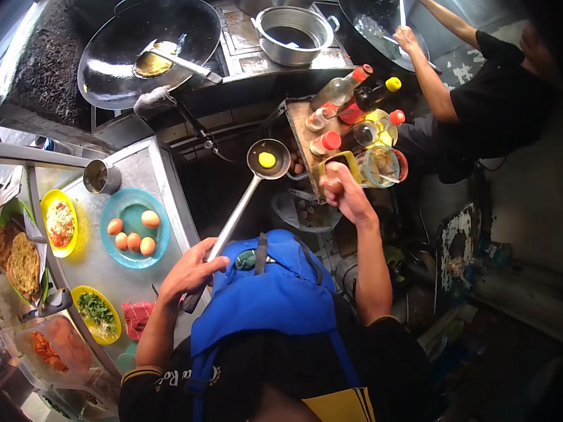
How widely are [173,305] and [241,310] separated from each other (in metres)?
0.134

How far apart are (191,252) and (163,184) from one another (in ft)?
0.859

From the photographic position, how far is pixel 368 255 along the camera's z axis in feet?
1.371

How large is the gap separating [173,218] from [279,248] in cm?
29.4

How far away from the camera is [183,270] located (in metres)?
0.334

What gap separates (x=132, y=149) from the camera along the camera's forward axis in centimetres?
48.9

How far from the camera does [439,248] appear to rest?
751 mm

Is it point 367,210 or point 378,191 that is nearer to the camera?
point 367,210

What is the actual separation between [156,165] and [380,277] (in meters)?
0.611

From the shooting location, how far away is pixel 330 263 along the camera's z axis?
1496 mm

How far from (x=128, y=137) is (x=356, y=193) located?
0.755 metres

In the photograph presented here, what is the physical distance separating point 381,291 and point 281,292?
20.5 centimetres

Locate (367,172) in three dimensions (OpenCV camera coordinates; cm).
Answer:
(23.8, -10.6, 55.5)

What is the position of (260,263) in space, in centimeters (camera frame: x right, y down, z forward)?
(-4.5, 11.6, 46.8)

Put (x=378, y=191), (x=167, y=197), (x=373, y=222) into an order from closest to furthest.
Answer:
(x=373, y=222), (x=167, y=197), (x=378, y=191)

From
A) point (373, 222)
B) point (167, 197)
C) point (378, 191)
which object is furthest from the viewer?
point (378, 191)

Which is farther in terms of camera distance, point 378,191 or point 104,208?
point 378,191

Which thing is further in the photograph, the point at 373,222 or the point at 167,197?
the point at 167,197

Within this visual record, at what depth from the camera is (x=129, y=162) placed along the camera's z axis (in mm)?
487

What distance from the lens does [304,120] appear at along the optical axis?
25.12 inches

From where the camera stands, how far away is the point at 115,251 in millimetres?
464

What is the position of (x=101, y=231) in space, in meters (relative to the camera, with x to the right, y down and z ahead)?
(-0.496, 0.052, 0.445)

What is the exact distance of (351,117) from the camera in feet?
1.984
